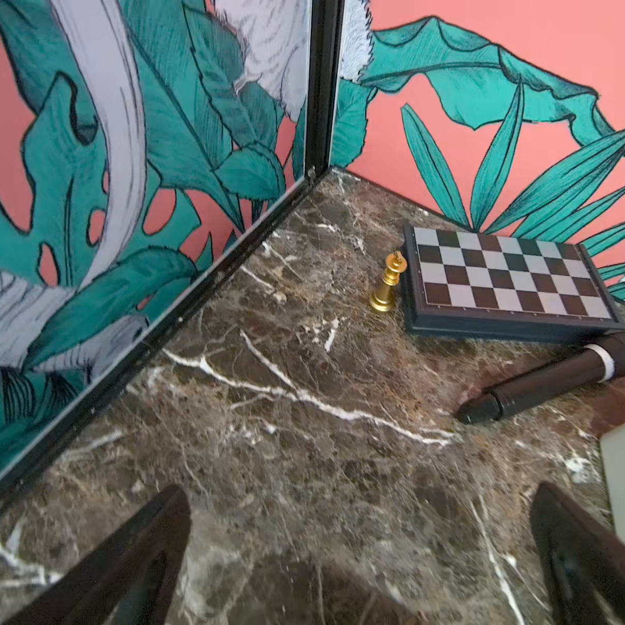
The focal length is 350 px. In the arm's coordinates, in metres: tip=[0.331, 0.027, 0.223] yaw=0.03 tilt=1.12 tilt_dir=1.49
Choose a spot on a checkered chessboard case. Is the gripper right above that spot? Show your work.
Checkered chessboard case: pixel (484, 285)
Where the gripper would land: (293, 551)
Gap right in the picture ≈ 0.187 m
Gap up in the picture ≈ 0.235 m
Picture right, in the arm's axes = (cos(yaw), sin(yaw)) = (cos(0.03), sin(0.03)) = (1.000, 0.030)
Picture up, in the arm's axes = (-sin(yaw), cos(yaw)) = (-0.030, 1.000)
Move = gap right * picture right + gap up * picture up = 0.187 * (1.000, 0.030) + 0.235 * (-0.030, 1.000) = (0.180, 0.241) m
New position = tip + move = (0.331, 0.027) + (0.180, 0.241) = (0.511, 0.268) m
Distance to move = sqrt(0.180^2 + 0.241^2) = 0.301 m
Lined up (within 0.02 m)? 0.301 >= 0.02, so no
